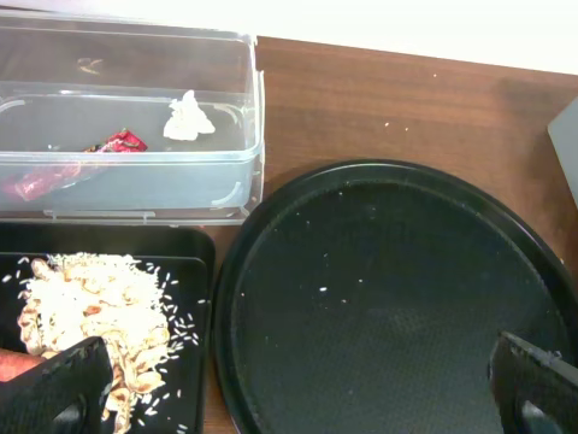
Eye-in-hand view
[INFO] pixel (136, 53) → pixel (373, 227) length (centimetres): 33.6
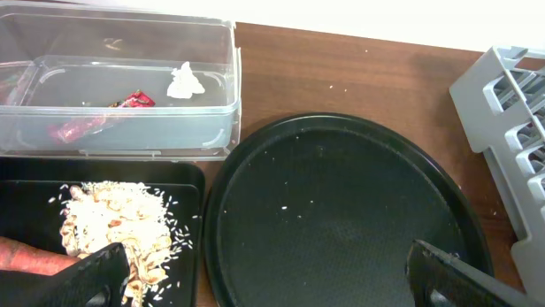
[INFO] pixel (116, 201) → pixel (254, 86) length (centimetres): 28.0
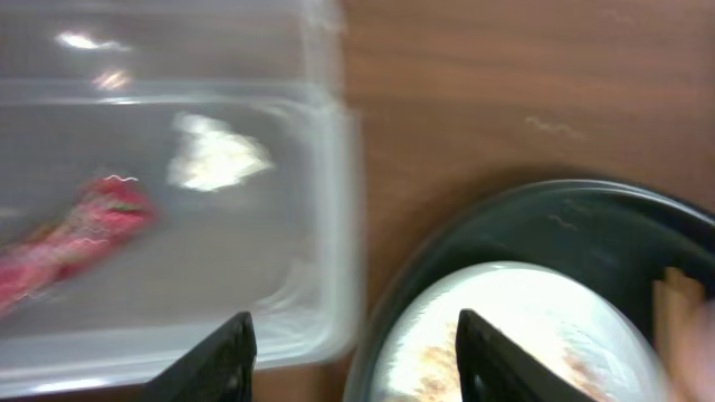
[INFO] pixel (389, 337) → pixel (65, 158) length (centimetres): 26.7
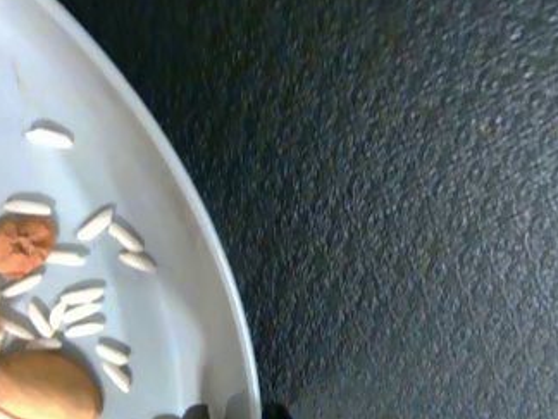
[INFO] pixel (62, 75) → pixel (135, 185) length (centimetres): 1.9
